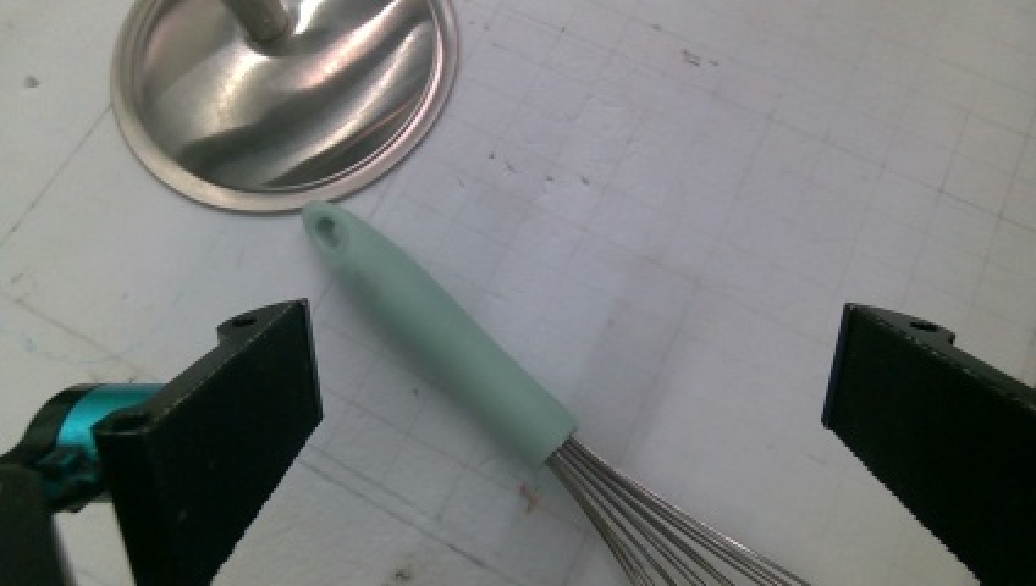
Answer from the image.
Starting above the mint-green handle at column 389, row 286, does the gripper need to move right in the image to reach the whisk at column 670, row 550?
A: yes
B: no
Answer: A
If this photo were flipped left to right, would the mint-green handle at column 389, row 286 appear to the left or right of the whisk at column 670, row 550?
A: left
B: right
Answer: B
